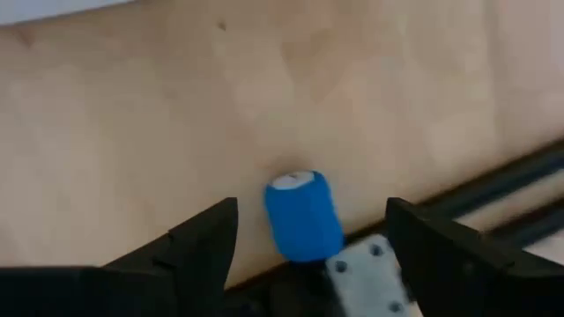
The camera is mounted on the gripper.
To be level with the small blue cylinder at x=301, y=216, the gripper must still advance 71 millimeters.
